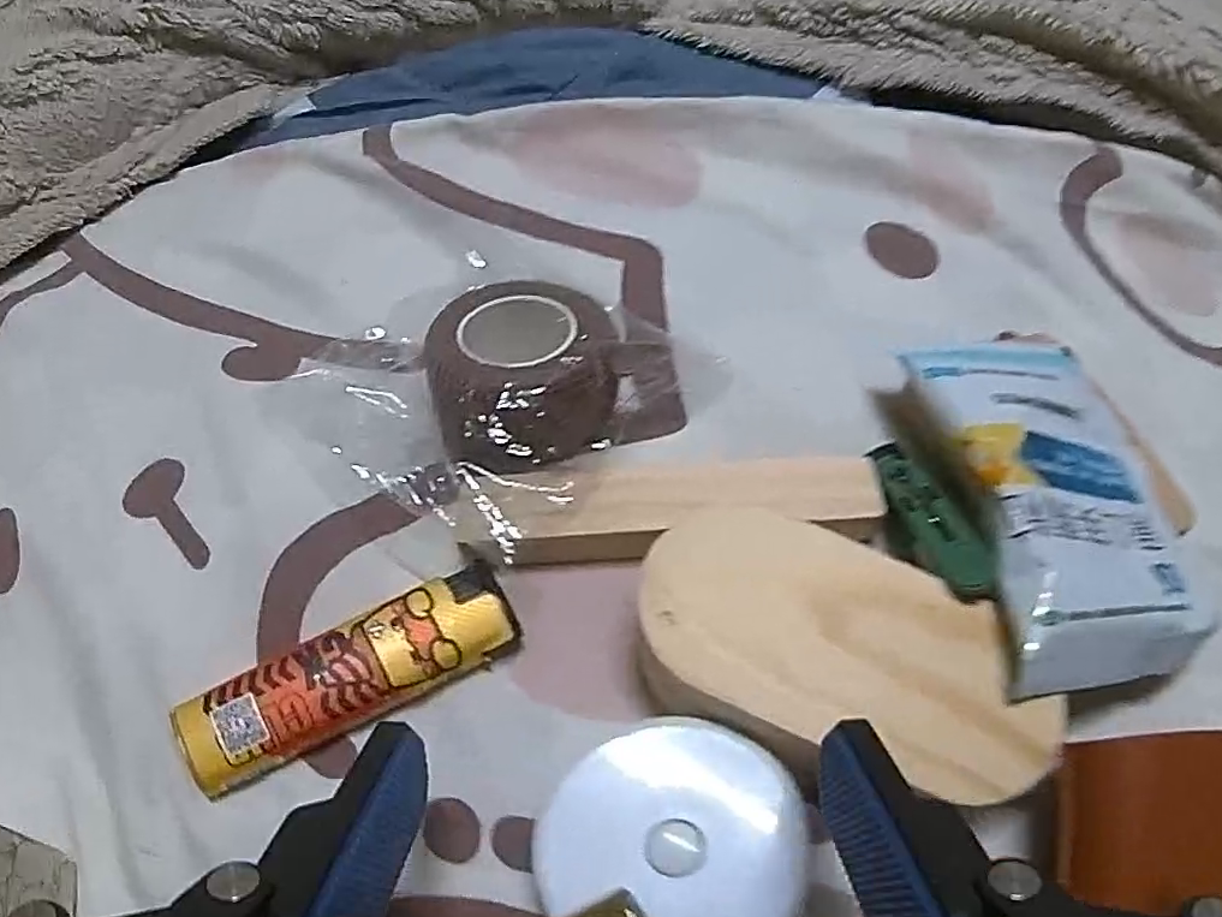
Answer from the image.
Any idea how wide the tape roll seen at (519, 358) is? Report lengths in centimeters. A rough figure will do. Leave out the unit.

4

Give me the range from the camera to the tape roll seen at (519, 358). Report lengths in centimeters. A rough figure will do. Leave out the unit.

17

